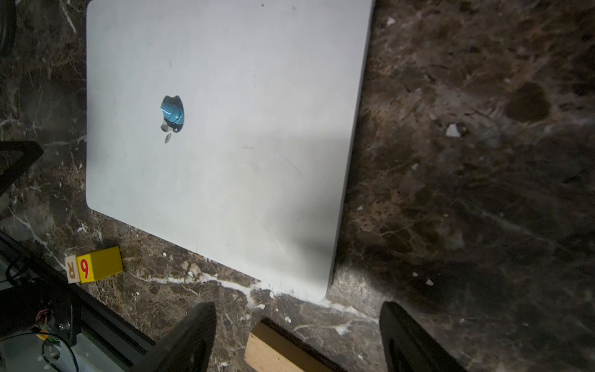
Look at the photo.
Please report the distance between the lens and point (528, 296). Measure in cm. About 10.2 cm.
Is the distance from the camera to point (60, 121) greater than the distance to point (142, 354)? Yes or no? Yes.
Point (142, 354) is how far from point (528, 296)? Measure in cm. About 35.1 cm.
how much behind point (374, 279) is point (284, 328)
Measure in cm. About 2.9 cm.
